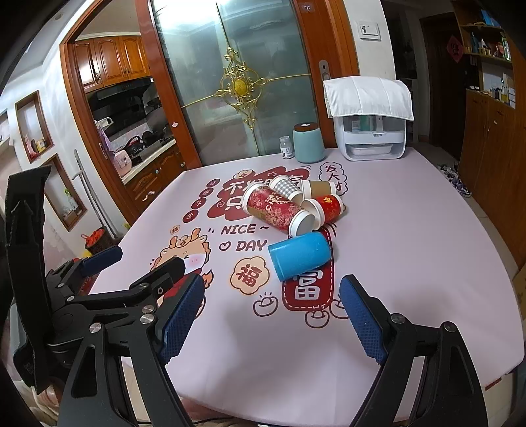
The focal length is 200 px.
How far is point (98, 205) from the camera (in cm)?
122.7
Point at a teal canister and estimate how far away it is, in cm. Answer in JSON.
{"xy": [309, 148], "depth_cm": 67.7}
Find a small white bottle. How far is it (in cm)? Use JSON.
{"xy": [285, 146], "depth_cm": 75.4}
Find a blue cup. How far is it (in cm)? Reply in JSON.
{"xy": [296, 255], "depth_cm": 34.2}
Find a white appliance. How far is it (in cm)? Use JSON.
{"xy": [370, 110], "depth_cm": 50.1}
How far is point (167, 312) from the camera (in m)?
0.079
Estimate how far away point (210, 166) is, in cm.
93.1
